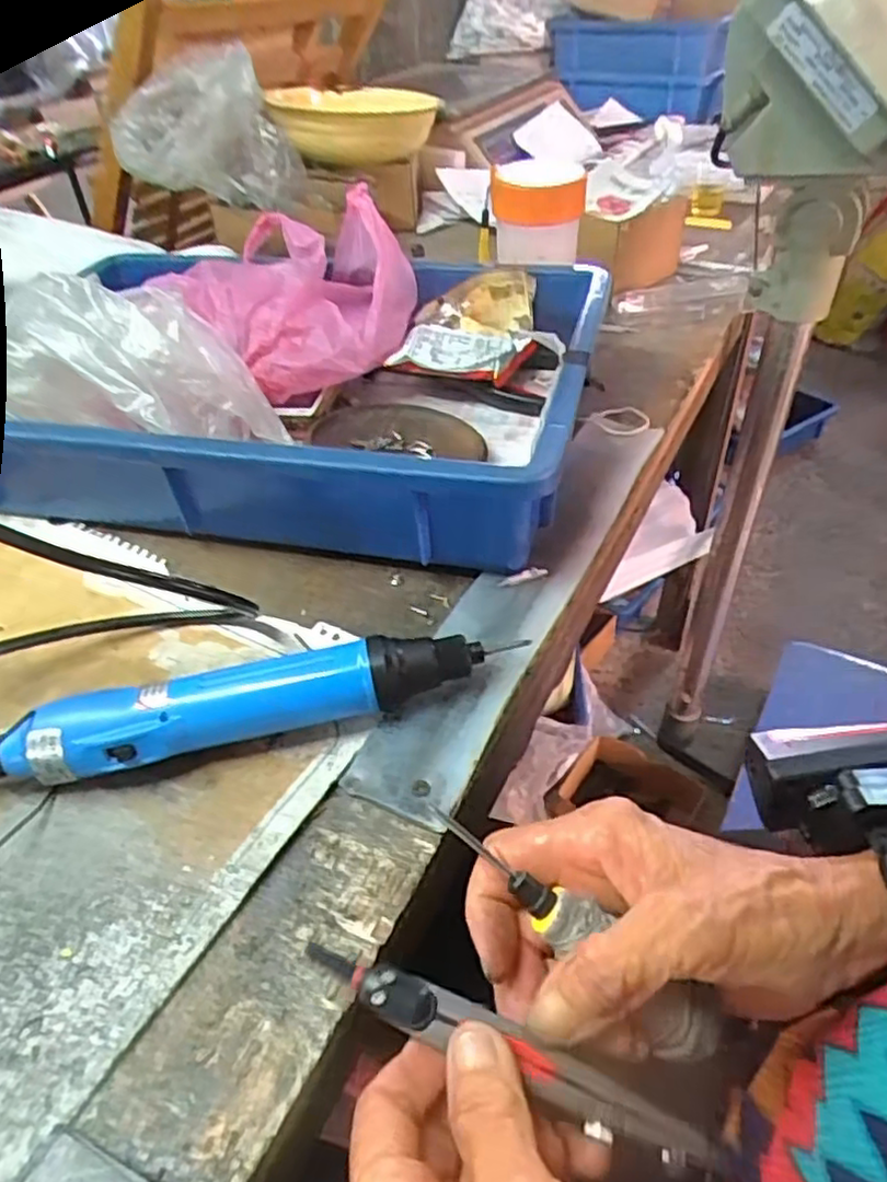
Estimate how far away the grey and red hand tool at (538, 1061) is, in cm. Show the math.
Edge pixels: (306, 948), (716, 1163)
Actual size across the view ≈ 13.8 cm
Size in the image = √((716 - 306)² + (1163 - 948)²) = 463 px
Focal length ≈ 740 px
Depth = focal length × actual size / size in the image = 740 × 13.8 / 463 = 22.1 cm
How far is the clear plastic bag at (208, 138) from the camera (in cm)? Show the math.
Edge pixels: (114, 155), (299, 155)
Actual size across the view ≈ 17.8 cm
Size in the image = 299 - 114 = 185 px
Depth = focal length × actual size / size in the image = 740 × 17.8 / 185 = 71.2 cm
